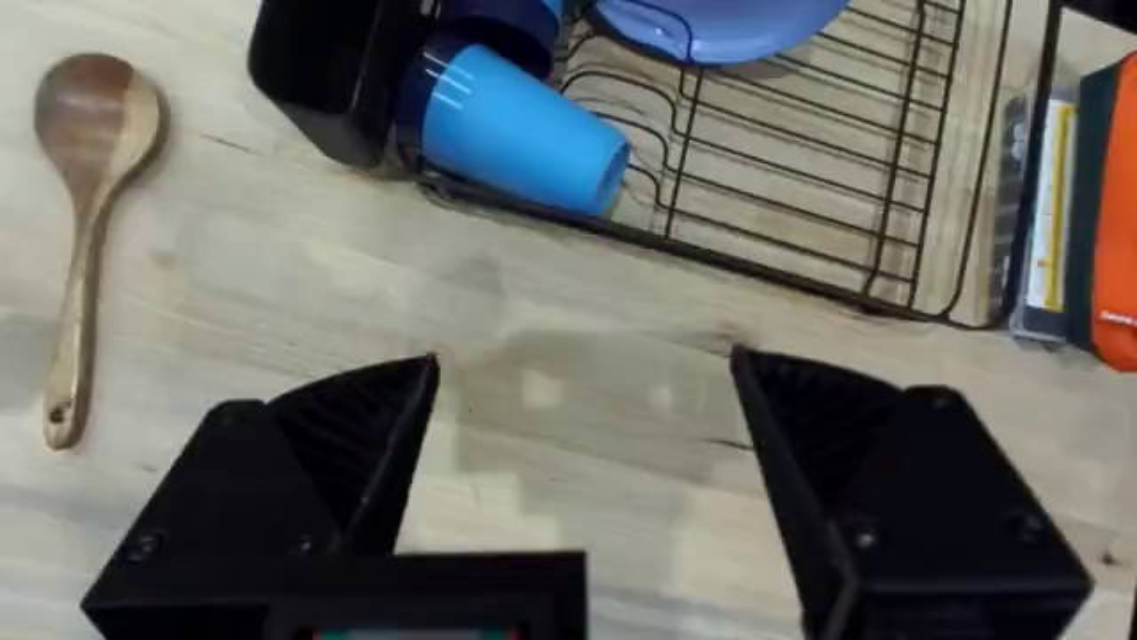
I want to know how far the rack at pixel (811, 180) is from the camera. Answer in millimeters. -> 483 millimeters
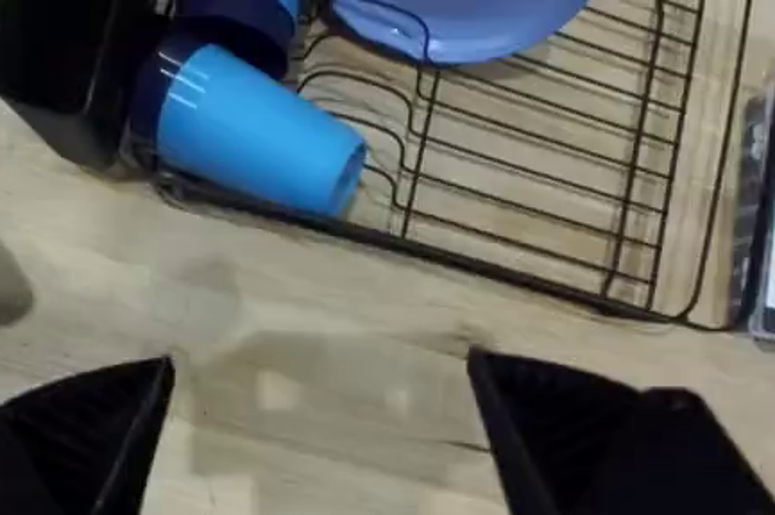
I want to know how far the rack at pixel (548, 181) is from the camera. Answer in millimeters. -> 482 millimeters
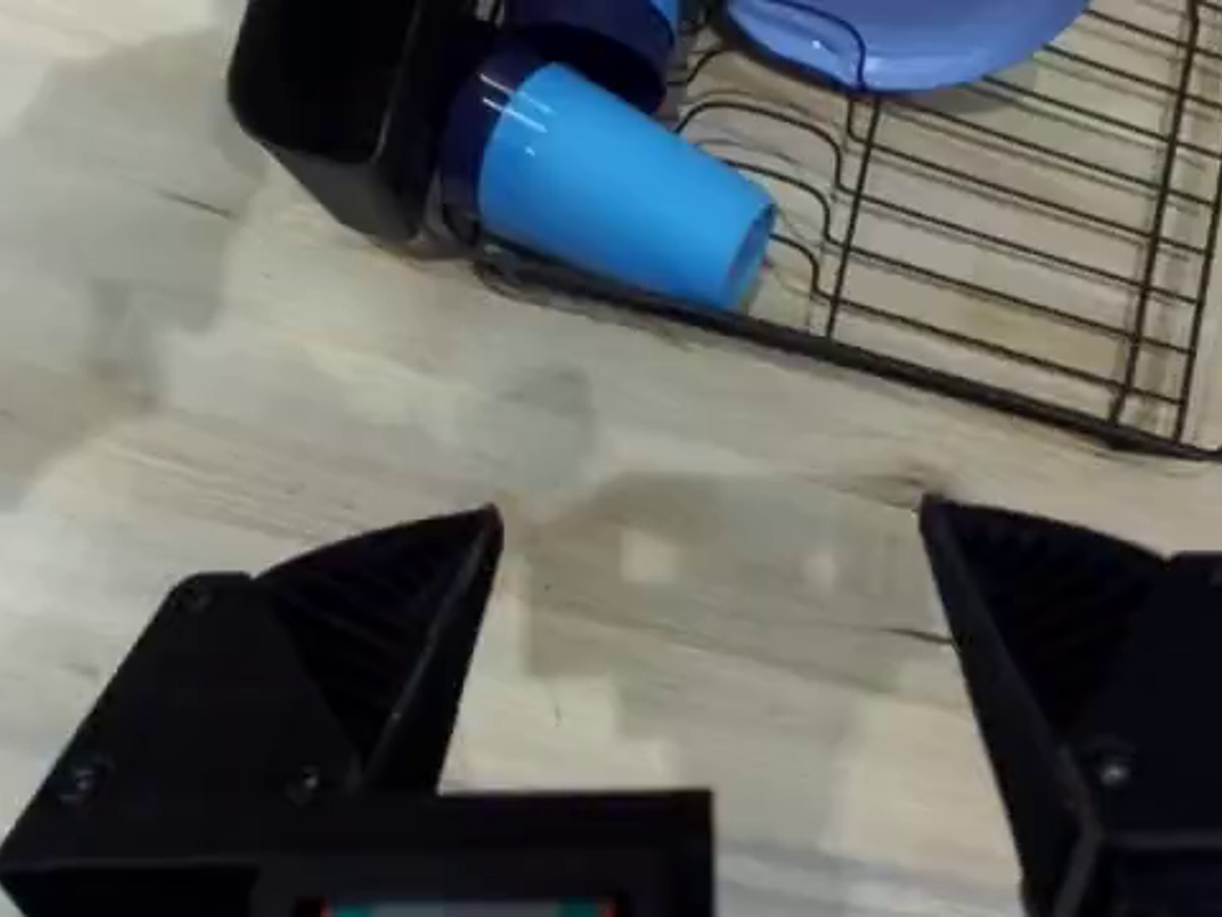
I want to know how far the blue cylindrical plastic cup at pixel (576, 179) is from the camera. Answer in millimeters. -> 353 millimeters
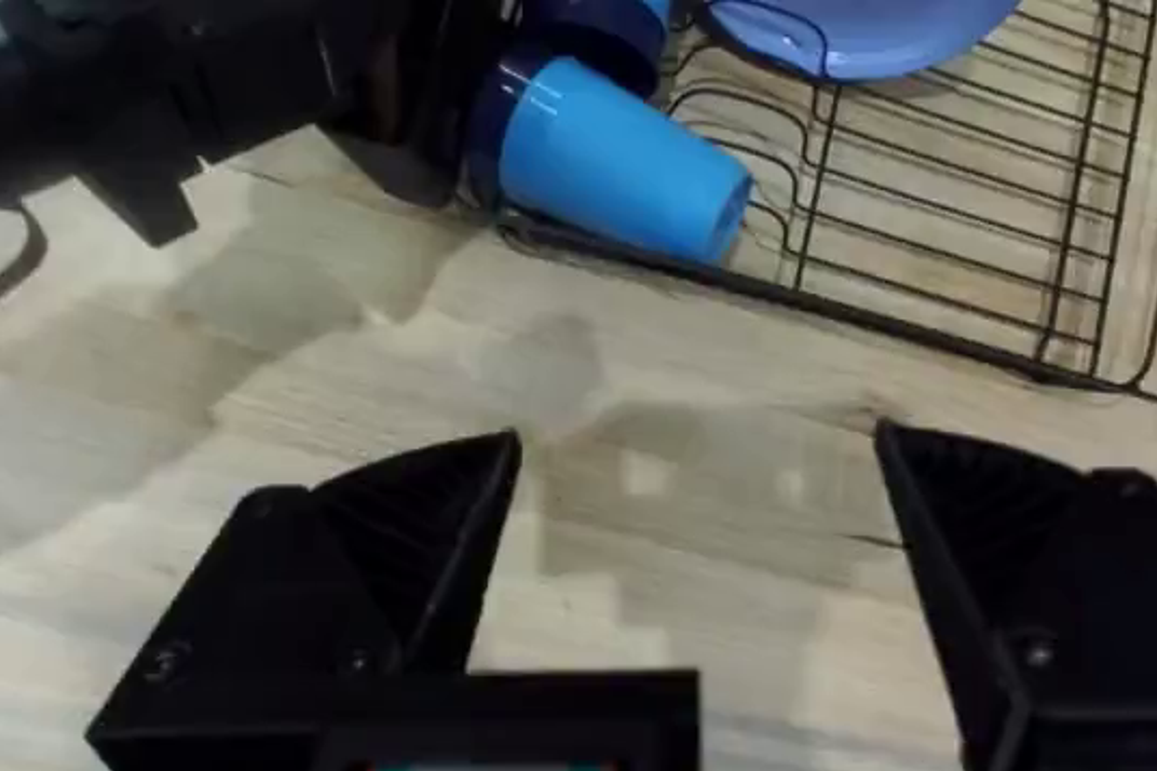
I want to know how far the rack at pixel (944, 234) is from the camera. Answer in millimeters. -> 480 millimeters
